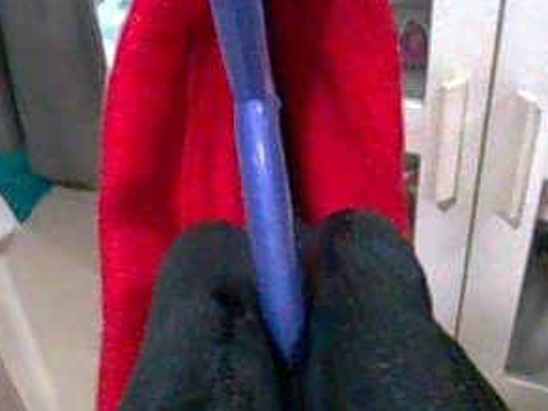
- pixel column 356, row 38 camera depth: 5 inches
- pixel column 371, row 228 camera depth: 3 inches
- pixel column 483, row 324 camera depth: 33 inches
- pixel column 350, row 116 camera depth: 5 inches
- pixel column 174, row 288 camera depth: 3 inches
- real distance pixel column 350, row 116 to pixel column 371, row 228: 2 inches
